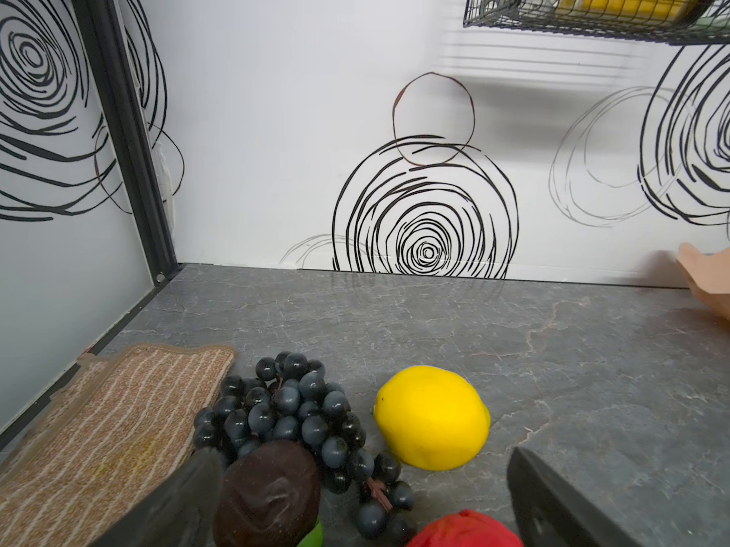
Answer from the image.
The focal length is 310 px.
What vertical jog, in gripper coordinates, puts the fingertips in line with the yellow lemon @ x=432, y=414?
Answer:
3.4 in down
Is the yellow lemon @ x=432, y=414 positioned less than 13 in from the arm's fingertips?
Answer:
yes
